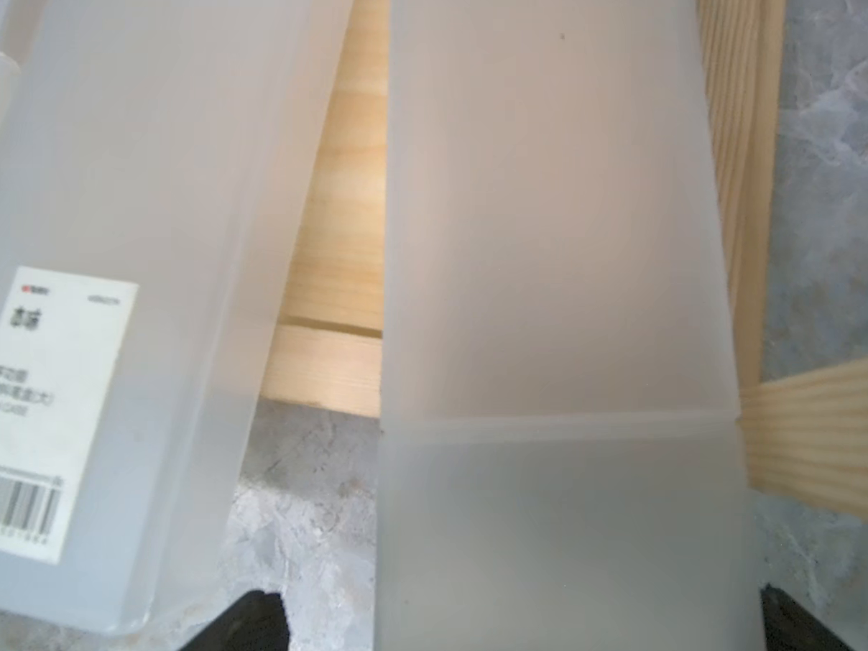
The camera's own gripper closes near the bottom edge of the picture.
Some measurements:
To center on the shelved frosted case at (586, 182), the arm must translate right.
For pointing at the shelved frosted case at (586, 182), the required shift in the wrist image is up.
